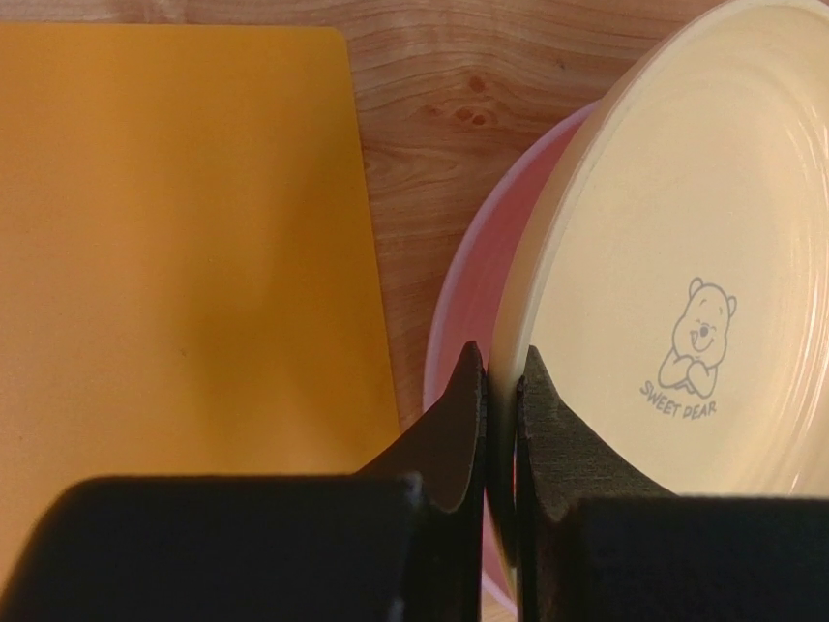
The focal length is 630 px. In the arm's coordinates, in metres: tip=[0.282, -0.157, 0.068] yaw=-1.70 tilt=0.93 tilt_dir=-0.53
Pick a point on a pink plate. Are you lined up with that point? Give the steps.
Pink plate: at (484, 267)
Where the gripper would land if it went straight down: (438, 336)
Error right in the image ~ 0.010 m
Error up in the image ~ 0.021 m
Image right, in the arm's axes = (cos(yaw), sin(yaw)) = (cos(-1.70), sin(-1.70)) = (-0.129, -0.992)
Image up, in the arm's axes = (-sin(yaw), cos(yaw)) = (0.992, -0.129)
Move = error right * image right + error up * image up = 0.010 * (-0.129, -0.992) + 0.021 * (0.992, -0.129) = (0.020, -0.013) m
Goal = tip + move = (0.282, -0.157) + (0.020, -0.013) = (0.302, -0.170) m
Distance to move = sqrt(0.020**2 + (-0.013)**2) = 0.024 m
Lined up (within 0.02 m)? 0.024 >= 0.02, so no
